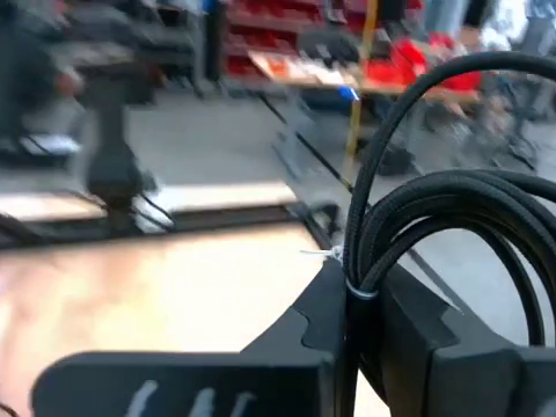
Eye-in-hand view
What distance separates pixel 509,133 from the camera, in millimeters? 3516 millimeters from the camera.
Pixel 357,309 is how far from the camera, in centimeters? Depth: 8.8 centimeters.
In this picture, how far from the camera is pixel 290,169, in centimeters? 289.9 centimeters, roughly.
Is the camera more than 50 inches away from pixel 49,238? no
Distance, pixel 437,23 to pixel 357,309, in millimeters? About 4688 millimeters, straight-line.
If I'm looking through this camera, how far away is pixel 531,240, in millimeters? 95 millimeters.
